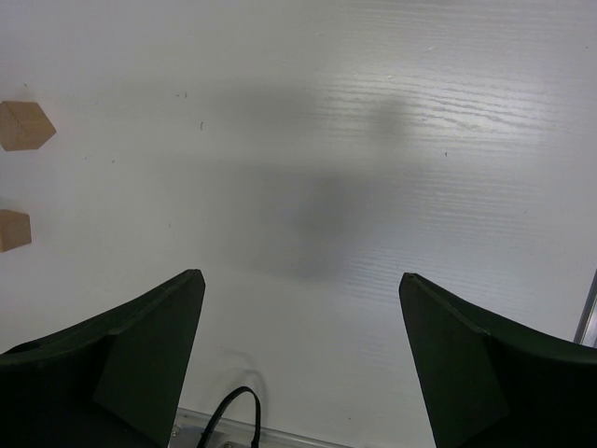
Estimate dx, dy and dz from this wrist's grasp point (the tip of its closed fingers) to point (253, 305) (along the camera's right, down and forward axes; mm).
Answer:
(-44, 47, 178)

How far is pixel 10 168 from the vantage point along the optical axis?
341 mm

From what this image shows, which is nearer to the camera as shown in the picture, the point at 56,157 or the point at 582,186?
the point at 582,186

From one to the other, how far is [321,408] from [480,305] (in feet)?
0.57

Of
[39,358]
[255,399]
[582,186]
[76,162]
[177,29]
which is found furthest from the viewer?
[255,399]

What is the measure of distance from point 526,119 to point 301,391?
28.9cm

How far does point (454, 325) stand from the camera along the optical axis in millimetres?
96

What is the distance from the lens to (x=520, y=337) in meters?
0.08

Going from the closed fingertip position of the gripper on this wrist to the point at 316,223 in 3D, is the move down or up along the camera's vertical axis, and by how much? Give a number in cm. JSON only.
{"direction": "up", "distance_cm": 2.6}

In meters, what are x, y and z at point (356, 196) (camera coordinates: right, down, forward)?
(0.039, -0.024, 0.281)

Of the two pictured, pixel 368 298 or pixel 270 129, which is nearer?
pixel 270 129

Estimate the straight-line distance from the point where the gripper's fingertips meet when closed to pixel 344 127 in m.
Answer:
0.16

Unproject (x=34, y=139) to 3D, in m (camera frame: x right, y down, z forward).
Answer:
(-0.232, -0.076, 0.310)

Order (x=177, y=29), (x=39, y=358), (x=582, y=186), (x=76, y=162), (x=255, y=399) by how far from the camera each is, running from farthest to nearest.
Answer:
(x=255, y=399) > (x=76, y=162) > (x=177, y=29) > (x=582, y=186) > (x=39, y=358)

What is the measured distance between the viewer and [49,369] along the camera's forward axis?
0.201 feet

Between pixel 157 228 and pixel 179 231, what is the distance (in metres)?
0.02

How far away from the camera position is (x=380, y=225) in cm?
28.3

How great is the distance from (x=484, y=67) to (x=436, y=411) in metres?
0.22

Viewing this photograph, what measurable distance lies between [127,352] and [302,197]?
0.21m

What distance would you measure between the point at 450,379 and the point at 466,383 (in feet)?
0.03

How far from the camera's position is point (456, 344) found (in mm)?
94

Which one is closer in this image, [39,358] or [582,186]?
[39,358]

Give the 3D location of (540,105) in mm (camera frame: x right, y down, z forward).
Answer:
(155, -81, 239)

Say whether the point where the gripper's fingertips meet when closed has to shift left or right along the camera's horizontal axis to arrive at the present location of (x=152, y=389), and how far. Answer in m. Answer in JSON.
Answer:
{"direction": "left", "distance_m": 0.040}

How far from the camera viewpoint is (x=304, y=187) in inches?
11.30

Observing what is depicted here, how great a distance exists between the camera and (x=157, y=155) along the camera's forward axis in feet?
1.00

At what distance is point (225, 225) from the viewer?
311 mm
